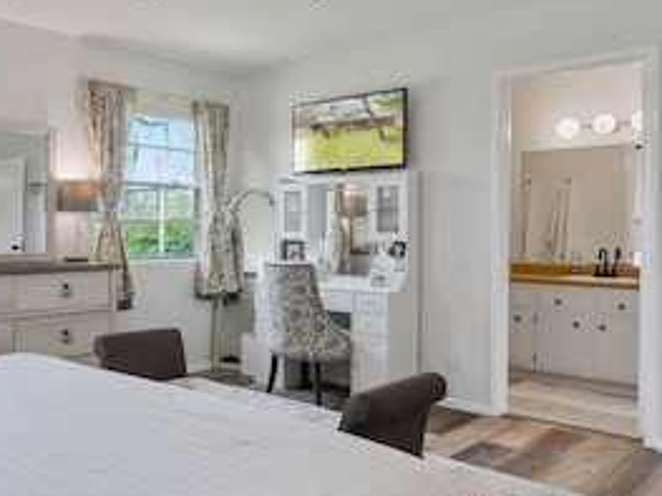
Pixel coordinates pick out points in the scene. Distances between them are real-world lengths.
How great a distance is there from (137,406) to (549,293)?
14.8 feet

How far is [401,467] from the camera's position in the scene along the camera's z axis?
171 centimetres

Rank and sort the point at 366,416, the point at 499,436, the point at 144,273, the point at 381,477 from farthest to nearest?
the point at 144,273, the point at 499,436, the point at 366,416, the point at 381,477

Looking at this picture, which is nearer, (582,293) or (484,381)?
(484,381)

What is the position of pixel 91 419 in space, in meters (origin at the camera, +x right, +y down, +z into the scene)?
(-0.69, 0.50, 1.88)

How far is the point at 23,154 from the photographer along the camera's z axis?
13.9 feet

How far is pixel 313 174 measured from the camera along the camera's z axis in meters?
5.56

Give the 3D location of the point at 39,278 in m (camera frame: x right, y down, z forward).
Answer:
(-1.82, 0.19, 3.94)

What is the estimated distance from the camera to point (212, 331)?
5801 millimetres

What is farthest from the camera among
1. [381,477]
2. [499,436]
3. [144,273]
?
[144,273]

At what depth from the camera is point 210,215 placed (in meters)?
5.67

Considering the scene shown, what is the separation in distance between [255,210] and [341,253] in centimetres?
98

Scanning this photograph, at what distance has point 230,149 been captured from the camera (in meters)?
5.98

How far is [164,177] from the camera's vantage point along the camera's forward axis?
17.9 ft

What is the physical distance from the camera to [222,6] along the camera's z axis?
13.6 ft

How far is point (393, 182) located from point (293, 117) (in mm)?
1074

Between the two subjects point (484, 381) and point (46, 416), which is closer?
point (46, 416)

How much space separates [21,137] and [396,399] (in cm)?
323

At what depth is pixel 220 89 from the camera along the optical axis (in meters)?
5.83

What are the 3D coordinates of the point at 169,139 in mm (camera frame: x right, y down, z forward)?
(-1357, -902, 5483)

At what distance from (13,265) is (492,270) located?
3.09 metres

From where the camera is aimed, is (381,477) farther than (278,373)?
No

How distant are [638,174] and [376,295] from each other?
99.2 inches
